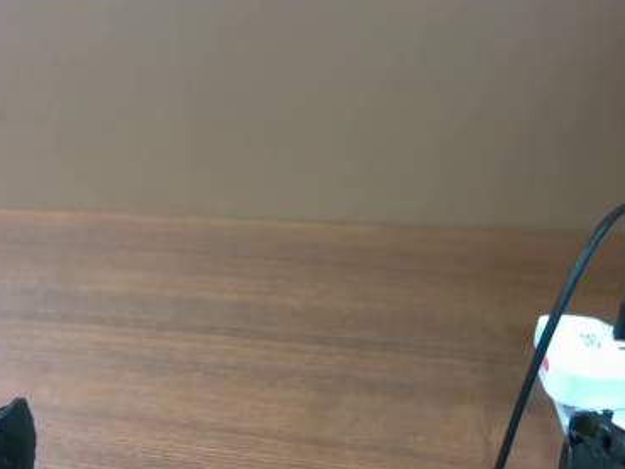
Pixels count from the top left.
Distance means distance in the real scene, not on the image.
range pixel (87, 17) to pixel (7, 21) = 94 mm
which farther pixel (7, 21) or pixel (471, 307) = pixel (7, 21)
depth to pixel (116, 278) = 530 mm
